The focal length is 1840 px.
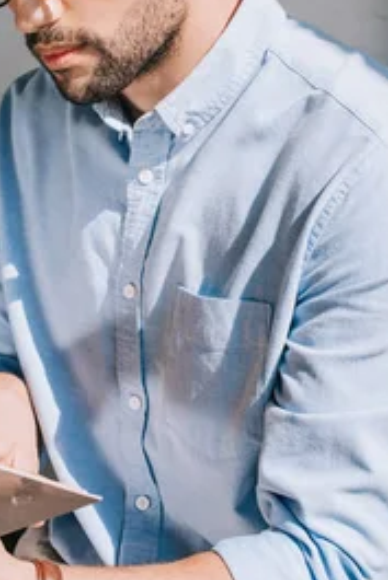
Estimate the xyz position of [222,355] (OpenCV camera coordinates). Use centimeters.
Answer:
(3, 6, 170)

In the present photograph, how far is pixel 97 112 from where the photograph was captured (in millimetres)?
1813

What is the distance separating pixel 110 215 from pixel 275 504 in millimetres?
357

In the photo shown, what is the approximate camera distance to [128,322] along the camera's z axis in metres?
1.77

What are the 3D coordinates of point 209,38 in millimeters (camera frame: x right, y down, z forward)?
(14, -238, 1738)

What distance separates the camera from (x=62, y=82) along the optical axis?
1.70 m

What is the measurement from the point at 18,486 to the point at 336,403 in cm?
30

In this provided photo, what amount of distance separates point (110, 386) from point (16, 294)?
0.16 metres

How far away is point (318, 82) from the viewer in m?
1.67

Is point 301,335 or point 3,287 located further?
point 3,287

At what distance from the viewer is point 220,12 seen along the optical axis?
1.74 metres

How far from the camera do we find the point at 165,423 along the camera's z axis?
175 cm

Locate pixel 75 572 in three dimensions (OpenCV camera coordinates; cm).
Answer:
(-10, 24, 152)

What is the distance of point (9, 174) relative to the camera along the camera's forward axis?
192cm

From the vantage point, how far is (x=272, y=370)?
65.2 inches

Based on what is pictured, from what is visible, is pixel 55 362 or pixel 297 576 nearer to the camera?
pixel 297 576

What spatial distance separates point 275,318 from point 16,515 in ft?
1.00

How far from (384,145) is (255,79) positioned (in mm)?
162

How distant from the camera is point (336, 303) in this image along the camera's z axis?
1589 millimetres

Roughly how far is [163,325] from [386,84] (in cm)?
31

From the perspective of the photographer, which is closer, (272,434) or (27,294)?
(272,434)
